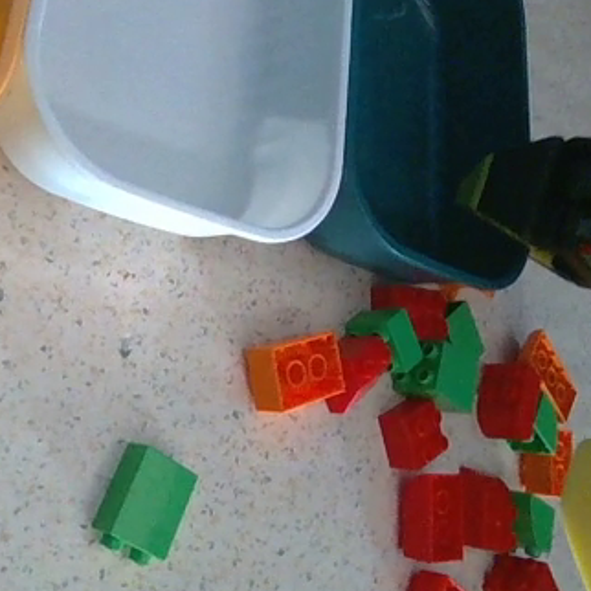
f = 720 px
Moving your eyes downward from the top of the picture, which do you hit first: the orange brick @ (296,375) or the green brick @ (140,512)?

the orange brick

Consider two statements: the green brick @ (140,512) is to the right of the orange brick @ (296,375), and the green brick @ (140,512) is to the left of the orange brick @ (296,375). Which statement fails, the first claim or the second claim?

the first claim

If a robot correctly reported which side of the orange brick @ (296,375) the green brick @ (140,512) is on, what did it report, right or left?

left

